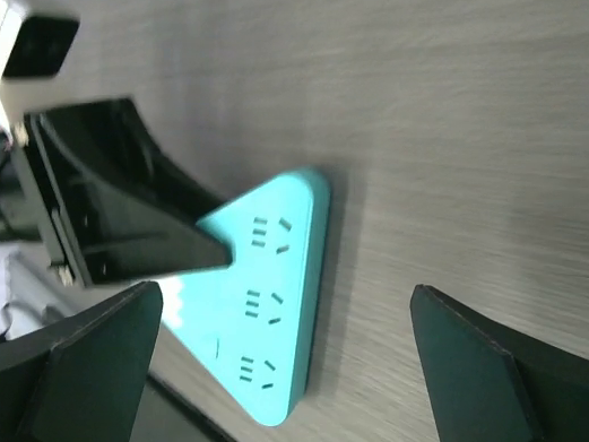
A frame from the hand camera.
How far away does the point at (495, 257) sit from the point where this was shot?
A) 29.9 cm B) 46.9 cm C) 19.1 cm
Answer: C
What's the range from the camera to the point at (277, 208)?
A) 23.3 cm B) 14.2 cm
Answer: A
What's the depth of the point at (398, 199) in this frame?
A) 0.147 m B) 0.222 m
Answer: B
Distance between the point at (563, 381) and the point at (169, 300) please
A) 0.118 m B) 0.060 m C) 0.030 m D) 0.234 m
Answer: D
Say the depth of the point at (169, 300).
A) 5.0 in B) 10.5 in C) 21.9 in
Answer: B
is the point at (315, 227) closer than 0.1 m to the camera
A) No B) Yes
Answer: A
